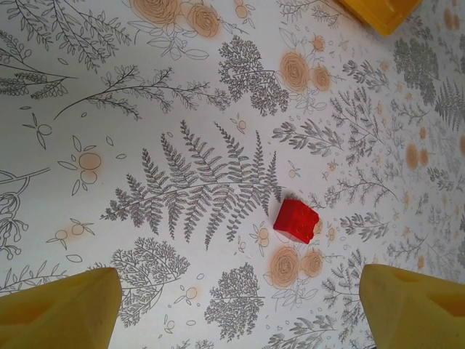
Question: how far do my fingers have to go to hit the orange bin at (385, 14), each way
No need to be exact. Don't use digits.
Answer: right by seventeen centimetres, up by ten centimetres, forward by thirty centimetres

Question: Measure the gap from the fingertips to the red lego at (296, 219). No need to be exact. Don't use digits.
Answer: seventeen centimetres

